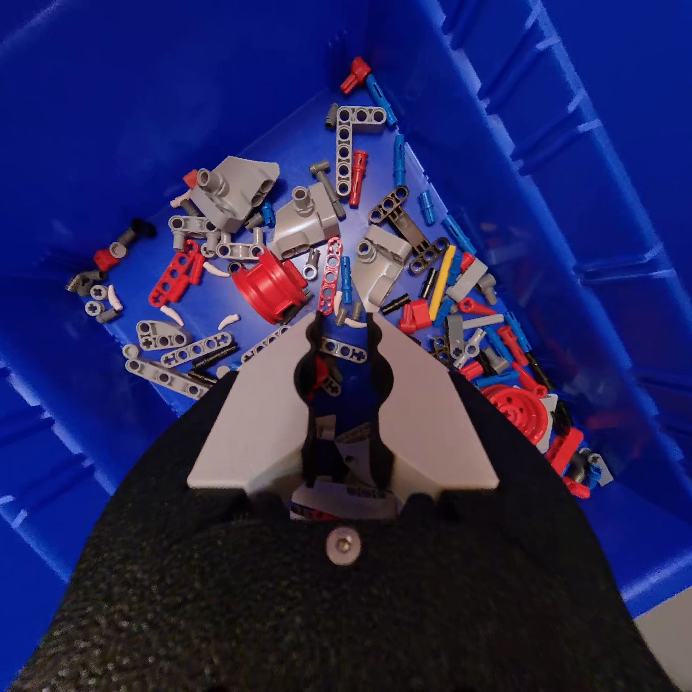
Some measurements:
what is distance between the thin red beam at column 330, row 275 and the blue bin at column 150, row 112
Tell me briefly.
~9.0 centimetres
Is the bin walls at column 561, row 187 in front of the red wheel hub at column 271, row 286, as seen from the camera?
yes
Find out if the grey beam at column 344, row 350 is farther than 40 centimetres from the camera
no
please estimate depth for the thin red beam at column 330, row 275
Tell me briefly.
Approximately 15.0 centimetres.
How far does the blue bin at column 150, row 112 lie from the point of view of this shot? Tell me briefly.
Estimated at 10.3 centimetres.
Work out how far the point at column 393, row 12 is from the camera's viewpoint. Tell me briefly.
Around 10.7 centimetres.
